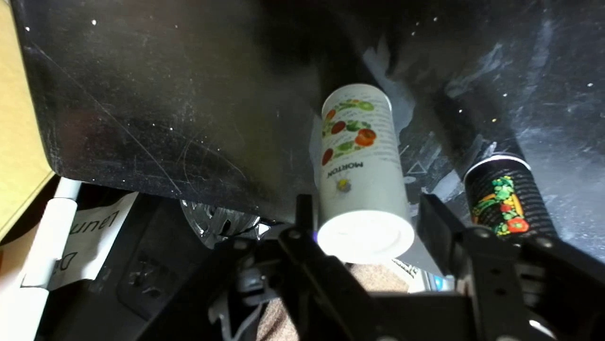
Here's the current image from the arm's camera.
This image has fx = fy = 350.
Give me the depth of the white container at x=364, y=189. -> ~148 mm
Which lies at a shorter distance from the camera: the surface at x=477, y=311 or the black can at x=508, y=199? -> the surface at x=477, y=311
What distance separates the black table at x=156, y=104 from the camera? -> ~206 mm
Report the point-to-point distance between the white container at x=364, y=189 and the surface at x=588, y=205. -> ~207 mm
Guess how far the surface at x=160, y=318 is from the lens. -> ~86 mm
need distance the black can at x=508, y=199 to the surface at x=280, y=138 -> ~139 mm
Is the surface at x=345, y=316 further away from the camera than the surface at x=538, y=244? -> nope
